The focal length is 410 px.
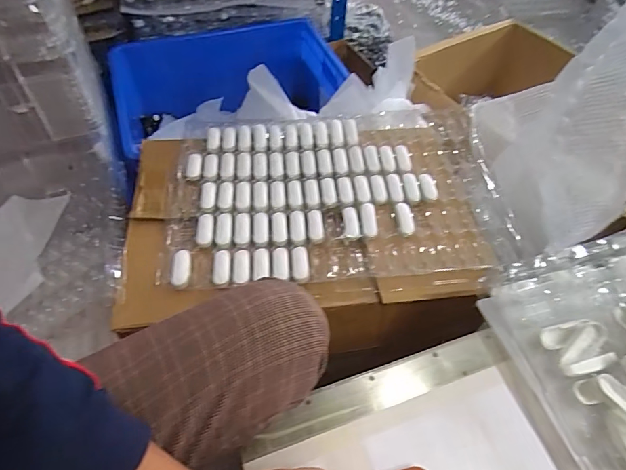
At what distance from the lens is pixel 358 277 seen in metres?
0.629

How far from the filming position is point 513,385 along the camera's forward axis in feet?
1.543

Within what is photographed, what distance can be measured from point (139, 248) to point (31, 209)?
0.312m

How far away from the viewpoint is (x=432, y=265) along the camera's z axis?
639 mm

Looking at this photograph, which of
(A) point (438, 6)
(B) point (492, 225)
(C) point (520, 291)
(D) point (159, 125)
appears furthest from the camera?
(A) point (438, 6)

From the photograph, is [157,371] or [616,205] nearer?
[157,371]

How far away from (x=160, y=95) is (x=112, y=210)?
2.225ft

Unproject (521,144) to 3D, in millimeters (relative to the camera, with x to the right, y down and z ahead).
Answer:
(378, -163, 738)

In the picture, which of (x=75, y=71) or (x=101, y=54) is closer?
(x=75, y=71)

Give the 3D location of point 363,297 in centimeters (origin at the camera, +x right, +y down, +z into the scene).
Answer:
(7.8, 9.6, 62.6)

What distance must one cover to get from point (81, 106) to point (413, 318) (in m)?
0.706

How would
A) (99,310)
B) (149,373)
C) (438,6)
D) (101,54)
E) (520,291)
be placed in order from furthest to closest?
(438,6)
(101,54)
(99,310)
(520,291)
(149,373)

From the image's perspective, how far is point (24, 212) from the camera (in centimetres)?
79.9

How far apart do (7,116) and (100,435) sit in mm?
671

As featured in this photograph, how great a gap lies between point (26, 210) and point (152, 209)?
0.298 meters

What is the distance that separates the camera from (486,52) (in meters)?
1.214

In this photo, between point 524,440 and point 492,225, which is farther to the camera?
point 492,225

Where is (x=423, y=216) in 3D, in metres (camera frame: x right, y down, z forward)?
(0.198, -0.033, 0.726)

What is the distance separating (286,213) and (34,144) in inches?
19.87

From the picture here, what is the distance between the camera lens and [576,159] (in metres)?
0.652

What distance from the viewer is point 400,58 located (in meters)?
0.955

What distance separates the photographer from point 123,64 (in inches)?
46.78

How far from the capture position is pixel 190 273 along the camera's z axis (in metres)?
0.634
